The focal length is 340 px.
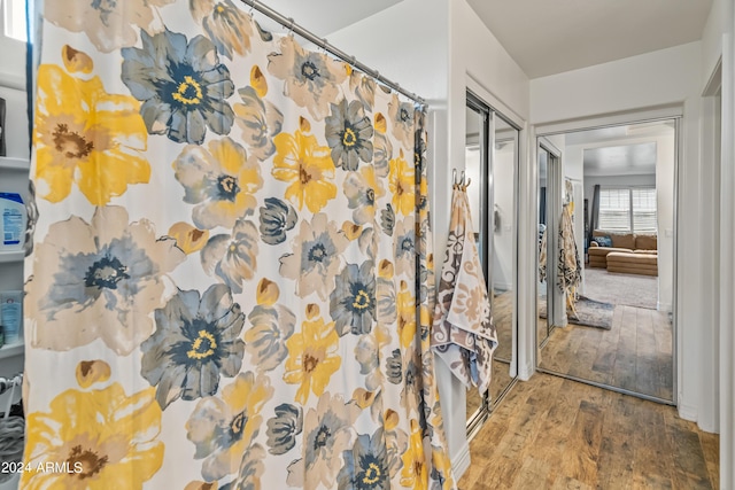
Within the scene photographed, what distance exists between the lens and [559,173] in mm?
2994

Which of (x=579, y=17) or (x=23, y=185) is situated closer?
(x=23, y=185)

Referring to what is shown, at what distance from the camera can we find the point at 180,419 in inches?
32.9

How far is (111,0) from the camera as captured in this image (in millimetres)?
715

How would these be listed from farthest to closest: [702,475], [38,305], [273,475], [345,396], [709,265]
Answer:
[709,265] > [702,475] > [345,396] > [273,475] > [38,305]

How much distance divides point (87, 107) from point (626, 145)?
3.38 m

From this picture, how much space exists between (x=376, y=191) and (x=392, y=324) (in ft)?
1.89

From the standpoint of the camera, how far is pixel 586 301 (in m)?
3.00

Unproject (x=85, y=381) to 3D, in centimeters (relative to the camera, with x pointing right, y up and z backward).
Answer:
(-58, -28, -70)

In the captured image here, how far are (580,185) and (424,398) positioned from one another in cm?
242

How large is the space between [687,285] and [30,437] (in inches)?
126

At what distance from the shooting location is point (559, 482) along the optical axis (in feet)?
5.62

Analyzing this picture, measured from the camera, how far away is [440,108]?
5.63 ft

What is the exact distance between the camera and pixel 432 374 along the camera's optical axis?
1.62m

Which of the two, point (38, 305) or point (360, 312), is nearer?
point (38, 305)

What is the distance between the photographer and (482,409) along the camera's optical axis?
2287 mm

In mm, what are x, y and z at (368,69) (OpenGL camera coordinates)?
(2, 739, -1437)

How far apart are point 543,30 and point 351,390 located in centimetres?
233

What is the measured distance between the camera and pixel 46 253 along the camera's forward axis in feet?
2.17

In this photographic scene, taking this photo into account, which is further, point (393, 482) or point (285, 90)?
point (393, 482)

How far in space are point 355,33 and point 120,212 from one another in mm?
1815

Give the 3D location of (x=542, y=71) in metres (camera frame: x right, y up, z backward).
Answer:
(1.37, 1.36, -2.68)

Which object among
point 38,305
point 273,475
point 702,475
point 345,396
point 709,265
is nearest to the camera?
point 38,305
